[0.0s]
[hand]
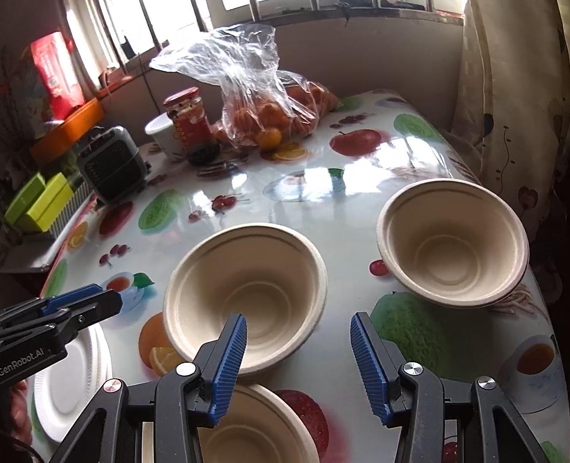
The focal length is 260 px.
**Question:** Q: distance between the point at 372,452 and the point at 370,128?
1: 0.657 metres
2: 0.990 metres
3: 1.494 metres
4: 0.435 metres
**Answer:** 4: 0.435 metres

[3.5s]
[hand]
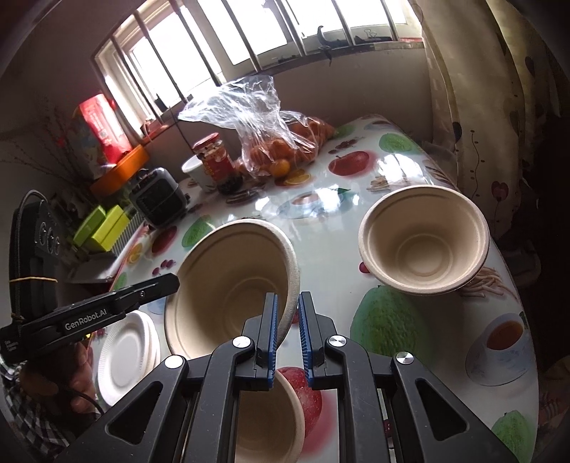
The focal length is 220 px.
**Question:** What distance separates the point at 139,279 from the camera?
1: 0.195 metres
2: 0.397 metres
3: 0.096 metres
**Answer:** 2: 0.397 metres

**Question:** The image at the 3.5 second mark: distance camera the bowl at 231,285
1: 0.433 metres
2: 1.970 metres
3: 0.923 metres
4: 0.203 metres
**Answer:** 4: 0.203 metres

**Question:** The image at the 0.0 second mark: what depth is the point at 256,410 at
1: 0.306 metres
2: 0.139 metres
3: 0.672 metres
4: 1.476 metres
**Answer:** 2: 0.139 metres

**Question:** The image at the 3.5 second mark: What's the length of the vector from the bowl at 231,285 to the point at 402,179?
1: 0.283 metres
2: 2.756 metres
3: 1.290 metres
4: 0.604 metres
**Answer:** 1: 0.283 metres

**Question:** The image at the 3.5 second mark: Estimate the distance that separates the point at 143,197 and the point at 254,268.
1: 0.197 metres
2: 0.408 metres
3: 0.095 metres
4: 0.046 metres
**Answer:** 2: 0.408 metres

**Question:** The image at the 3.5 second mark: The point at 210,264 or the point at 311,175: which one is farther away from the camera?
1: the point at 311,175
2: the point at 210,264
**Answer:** 1: the point at 311,175

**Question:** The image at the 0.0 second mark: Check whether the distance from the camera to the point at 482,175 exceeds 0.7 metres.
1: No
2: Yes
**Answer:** 1: No

